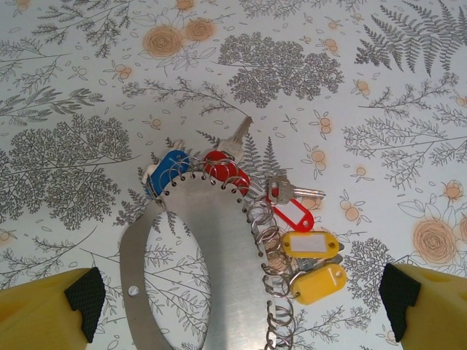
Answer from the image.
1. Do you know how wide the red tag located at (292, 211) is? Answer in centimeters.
around 2.2 cm
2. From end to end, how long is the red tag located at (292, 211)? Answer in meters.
around 0.031 m
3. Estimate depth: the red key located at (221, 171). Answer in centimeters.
around 25.0 cm
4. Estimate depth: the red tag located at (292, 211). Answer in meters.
around 0.253 m
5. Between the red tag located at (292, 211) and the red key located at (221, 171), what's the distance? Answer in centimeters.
around 7.3 cm
